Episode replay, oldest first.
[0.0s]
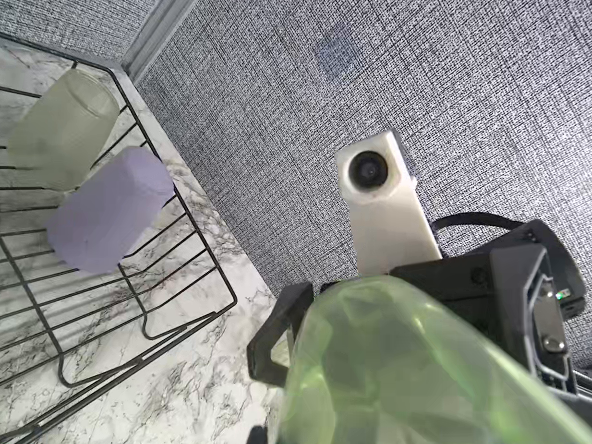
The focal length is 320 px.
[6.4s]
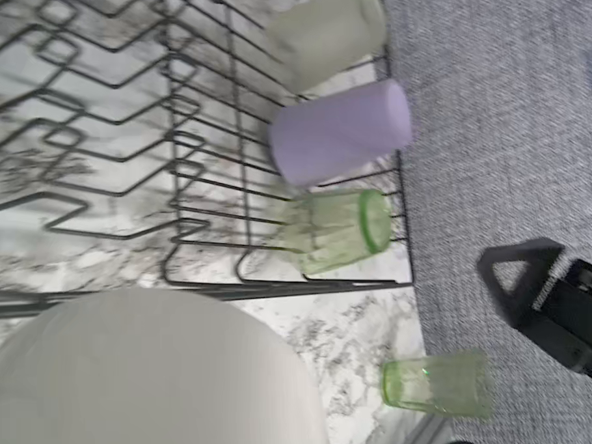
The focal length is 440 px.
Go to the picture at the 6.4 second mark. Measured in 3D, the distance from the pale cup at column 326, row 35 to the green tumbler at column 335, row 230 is 19 cm.
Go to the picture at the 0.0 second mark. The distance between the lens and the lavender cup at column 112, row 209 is 32 cm.
